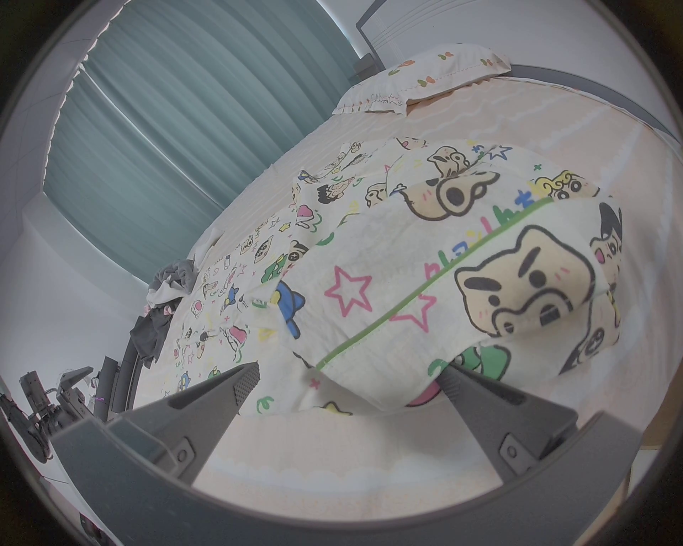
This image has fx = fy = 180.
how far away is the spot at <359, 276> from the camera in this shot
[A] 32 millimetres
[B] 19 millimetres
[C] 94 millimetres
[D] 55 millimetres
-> C
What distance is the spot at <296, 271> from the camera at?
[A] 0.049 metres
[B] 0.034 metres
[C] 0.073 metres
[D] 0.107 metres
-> D
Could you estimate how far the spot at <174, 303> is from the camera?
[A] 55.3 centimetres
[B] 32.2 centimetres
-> A
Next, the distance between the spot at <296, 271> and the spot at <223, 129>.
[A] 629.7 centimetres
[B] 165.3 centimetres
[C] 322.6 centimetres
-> B
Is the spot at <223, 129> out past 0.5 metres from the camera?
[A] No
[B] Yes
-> B
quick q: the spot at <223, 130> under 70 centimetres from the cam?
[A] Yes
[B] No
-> B
